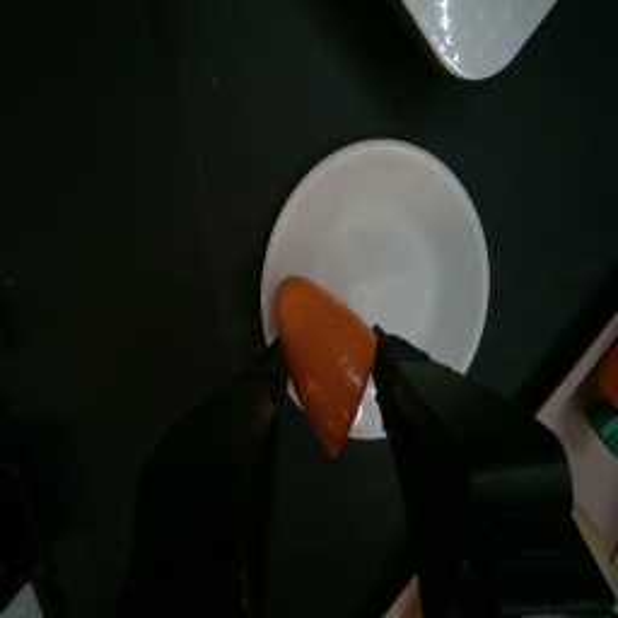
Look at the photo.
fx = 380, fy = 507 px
Along the camera's viewing axis, the point at column 92, row 515 is 19.1 cm out.
Of the pair the point at column 566, row 358 and the point at column 310, row 162, the one farther out is the point at column 566, row 358.
Between the point at column 537, row 404 and the point at column 37, row 177, the one that lies farther from the camera is the point at column 537, row 404.
The distance from the camera to the point at column 141, row 290 is 17.3 cm.
Measured point to point, the point at column 566, row 358 and the point at column 37, row 177 are 26.6 cm apart.
The picture puts the point at column 216, row 377 at a depth of 18.3 cm.
